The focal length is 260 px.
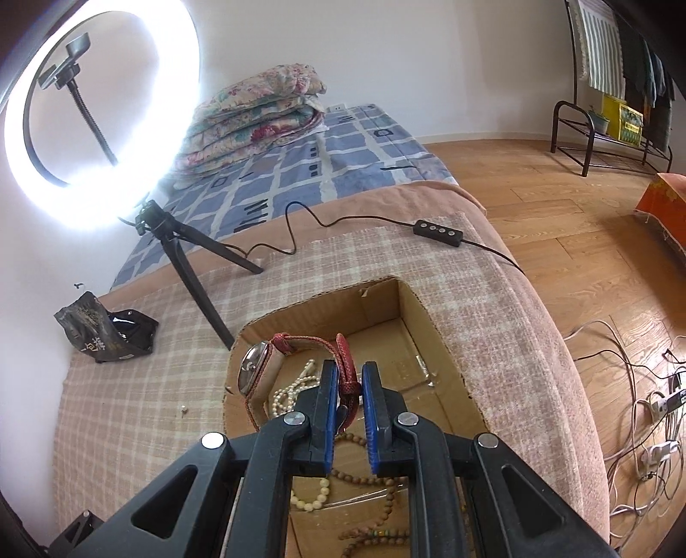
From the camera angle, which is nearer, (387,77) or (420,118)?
(387,77)

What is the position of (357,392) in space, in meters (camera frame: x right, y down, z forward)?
(0.005, 0.041, 0.110)

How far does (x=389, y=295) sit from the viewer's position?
243 millimetres

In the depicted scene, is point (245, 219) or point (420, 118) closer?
point (245, 219)

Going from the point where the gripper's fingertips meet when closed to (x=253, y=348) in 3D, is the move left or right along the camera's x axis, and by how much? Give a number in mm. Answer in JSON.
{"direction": "left", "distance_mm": 46}

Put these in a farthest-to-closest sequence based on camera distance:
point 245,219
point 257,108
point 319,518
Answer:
point 257,108 > point 245,219 > point 319,518

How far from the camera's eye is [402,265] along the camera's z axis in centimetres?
32.4

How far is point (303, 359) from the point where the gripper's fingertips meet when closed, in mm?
146

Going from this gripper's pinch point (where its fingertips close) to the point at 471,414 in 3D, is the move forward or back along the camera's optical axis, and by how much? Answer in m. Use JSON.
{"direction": "forward", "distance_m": 0.023}

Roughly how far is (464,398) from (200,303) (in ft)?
0.976

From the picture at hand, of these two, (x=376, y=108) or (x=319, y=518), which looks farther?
(x=376, y=108)

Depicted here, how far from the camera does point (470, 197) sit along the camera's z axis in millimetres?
403

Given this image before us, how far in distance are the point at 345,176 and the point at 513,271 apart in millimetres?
410

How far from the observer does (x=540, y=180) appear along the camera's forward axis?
908 millimetres

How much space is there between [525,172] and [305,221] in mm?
1205

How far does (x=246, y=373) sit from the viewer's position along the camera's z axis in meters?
0.121

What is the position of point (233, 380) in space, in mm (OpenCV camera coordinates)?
(-97, 72, 209)

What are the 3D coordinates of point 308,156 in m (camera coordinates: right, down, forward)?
(-0.113, -0.434, 0.718)

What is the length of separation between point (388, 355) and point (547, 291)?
0.641 metres

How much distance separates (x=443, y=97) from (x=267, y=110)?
40.27 inches

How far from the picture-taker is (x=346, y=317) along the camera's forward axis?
0.842 ft

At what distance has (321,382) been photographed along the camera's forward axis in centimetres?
10.1

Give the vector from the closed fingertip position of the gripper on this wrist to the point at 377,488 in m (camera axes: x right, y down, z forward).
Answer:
(0.026, 0.118, 0.043)

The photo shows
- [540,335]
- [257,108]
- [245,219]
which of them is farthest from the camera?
[257,108]

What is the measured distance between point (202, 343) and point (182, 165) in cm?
91.1

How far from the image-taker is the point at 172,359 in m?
0.320

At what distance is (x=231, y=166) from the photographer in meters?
0.886
